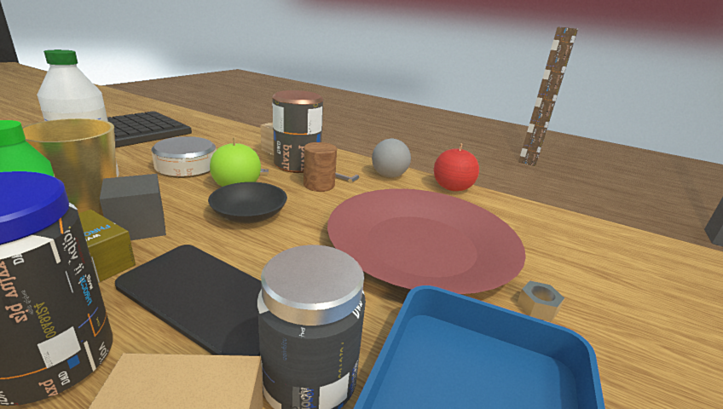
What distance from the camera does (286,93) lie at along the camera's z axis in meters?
0.572

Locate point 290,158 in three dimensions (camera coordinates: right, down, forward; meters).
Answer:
(-0.106, -0.069, 0.575)

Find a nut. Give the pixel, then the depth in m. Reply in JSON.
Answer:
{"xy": [538, 305], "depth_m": 0.339}

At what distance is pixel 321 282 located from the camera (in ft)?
0.715

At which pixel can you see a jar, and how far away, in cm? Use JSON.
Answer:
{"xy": [310, 327], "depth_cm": 20.8}

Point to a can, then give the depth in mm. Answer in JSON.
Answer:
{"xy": [295, 127], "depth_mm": 553}

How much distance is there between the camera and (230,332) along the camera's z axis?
0.291m

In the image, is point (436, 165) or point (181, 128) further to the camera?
point (181, 128)

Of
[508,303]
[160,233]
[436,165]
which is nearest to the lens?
[508,303]

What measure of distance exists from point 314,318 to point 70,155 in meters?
0.333

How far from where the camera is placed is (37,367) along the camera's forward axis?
22.5cm

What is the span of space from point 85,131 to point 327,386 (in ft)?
1.344

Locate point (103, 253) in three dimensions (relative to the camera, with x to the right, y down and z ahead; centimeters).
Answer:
(-22.2, 4.2, 33.3)

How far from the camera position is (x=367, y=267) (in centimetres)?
36.1

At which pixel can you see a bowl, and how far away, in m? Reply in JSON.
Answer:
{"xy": [247, 201], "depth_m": 0.485}

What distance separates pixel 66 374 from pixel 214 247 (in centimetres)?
17.5

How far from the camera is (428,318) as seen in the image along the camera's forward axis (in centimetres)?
33.0

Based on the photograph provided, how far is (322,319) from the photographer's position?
20.6cm

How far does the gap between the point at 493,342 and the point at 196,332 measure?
0.757ft

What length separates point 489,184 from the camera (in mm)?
2793

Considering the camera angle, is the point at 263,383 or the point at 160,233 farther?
the point at 160,233
